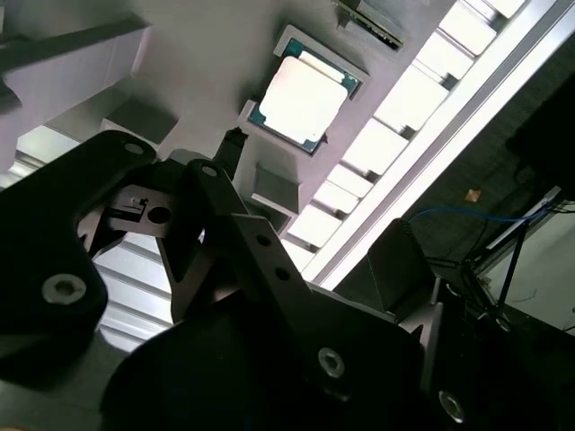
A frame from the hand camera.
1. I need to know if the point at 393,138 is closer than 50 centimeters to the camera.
Yep.
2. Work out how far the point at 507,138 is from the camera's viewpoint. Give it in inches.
Depth: 43 inches.
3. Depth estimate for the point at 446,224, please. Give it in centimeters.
Estimated at 128 centimeters.
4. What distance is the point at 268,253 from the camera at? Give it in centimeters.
About 9 centimeters from the camera.
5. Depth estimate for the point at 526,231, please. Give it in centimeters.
108 centimeters.
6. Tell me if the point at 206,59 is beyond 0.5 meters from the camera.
Nope.
